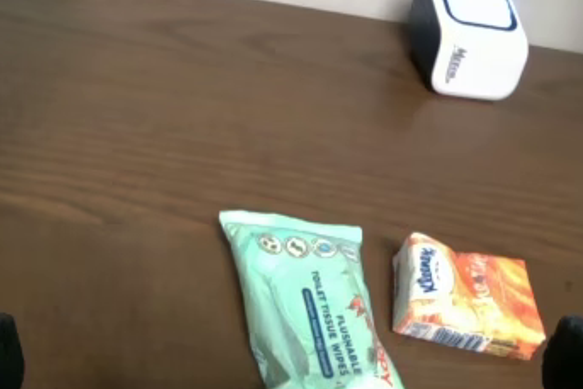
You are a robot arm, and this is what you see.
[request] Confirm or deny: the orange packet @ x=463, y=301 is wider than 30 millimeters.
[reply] Yes.
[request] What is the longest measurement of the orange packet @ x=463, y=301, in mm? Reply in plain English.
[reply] Roughly 76 millimeters.
